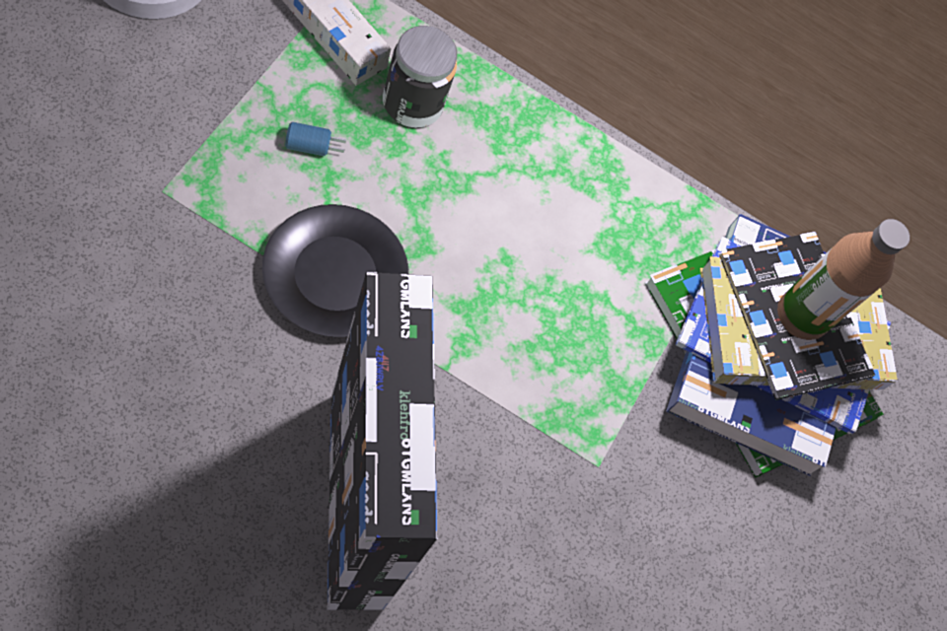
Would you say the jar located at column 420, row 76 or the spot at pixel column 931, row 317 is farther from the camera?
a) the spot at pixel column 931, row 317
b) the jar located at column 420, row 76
a)
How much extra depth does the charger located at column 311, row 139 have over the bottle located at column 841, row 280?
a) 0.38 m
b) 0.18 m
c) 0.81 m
b)
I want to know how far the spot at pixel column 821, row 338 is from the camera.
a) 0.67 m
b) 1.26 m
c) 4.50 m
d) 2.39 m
b)
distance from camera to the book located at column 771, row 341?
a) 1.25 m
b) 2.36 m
a)
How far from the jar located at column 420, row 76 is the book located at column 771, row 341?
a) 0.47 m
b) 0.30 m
a)
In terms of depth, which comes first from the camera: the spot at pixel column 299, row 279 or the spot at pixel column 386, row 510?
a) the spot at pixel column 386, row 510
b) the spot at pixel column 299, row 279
a)
